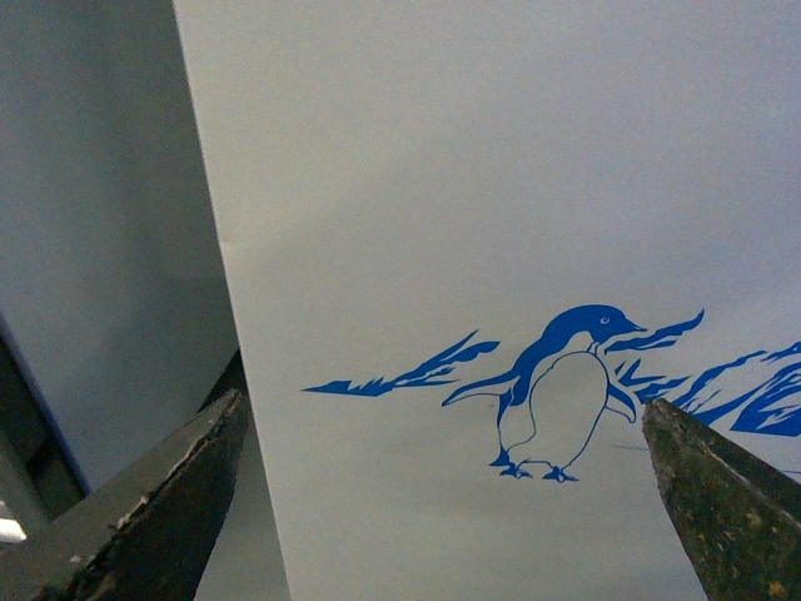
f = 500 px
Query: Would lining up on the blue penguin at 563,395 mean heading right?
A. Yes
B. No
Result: A
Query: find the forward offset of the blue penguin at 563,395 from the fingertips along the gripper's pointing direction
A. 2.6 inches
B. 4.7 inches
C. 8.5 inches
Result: B
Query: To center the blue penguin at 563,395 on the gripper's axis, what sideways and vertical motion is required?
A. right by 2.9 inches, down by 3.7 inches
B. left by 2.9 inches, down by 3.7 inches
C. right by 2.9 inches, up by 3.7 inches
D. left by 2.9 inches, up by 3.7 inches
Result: A
